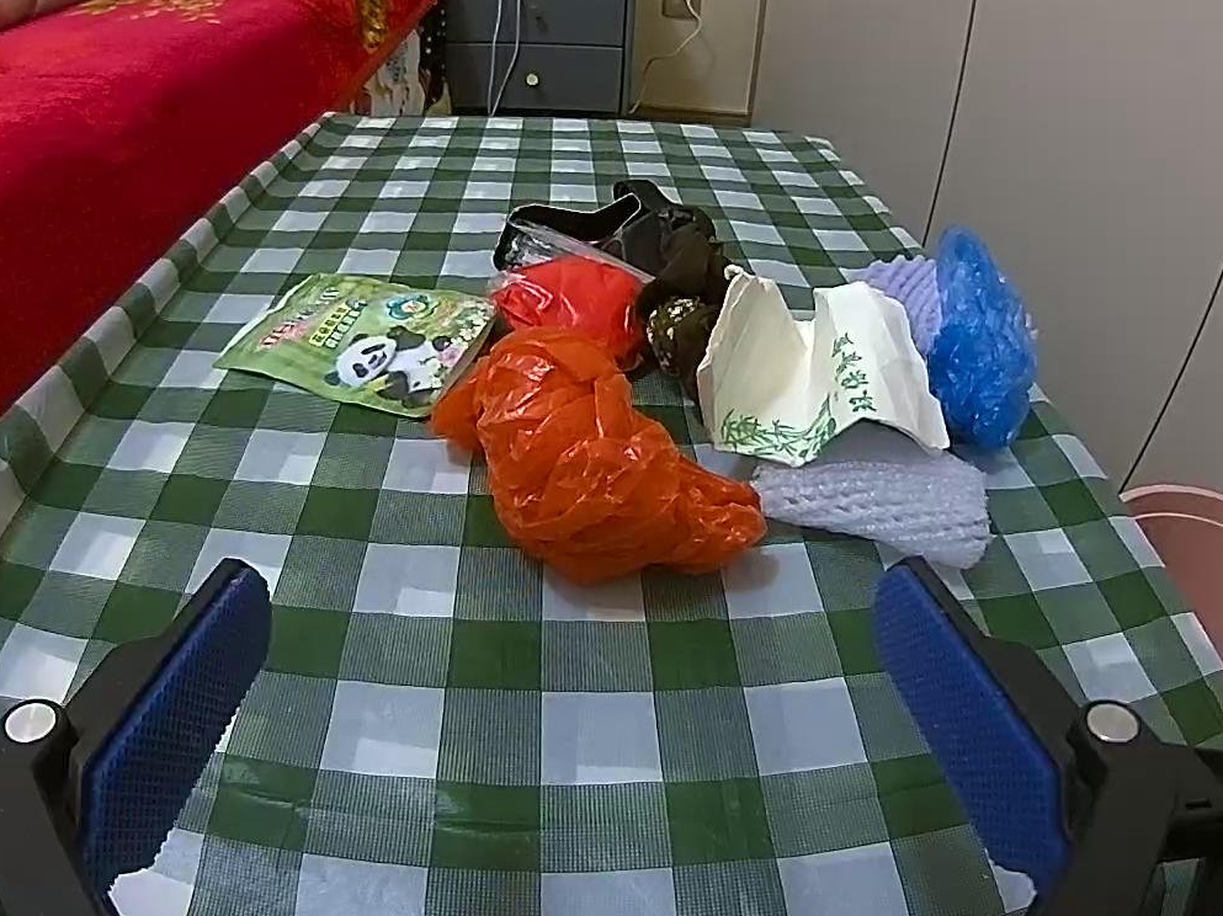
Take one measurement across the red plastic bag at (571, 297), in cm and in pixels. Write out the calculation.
Physical span ~ 6.6 cm
Endpoints: (505, 273), (639, 323)
Apparent span = sqrt((639 - 505)**2 + (323 - 273)**2) = 143 px
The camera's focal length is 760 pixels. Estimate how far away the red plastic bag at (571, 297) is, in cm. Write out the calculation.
Distance from the camera = focal length * physical span / apparent span = 760 * 6.6 / 143 = 35.1 cm
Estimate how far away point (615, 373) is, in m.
0.228
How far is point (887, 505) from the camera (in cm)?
24.4
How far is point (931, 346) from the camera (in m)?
0.302
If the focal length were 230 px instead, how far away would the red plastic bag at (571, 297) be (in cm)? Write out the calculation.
Distance from the camera = focal length * physical span / apparent span = 230 * 6.6 / 143 = 10.6 cm
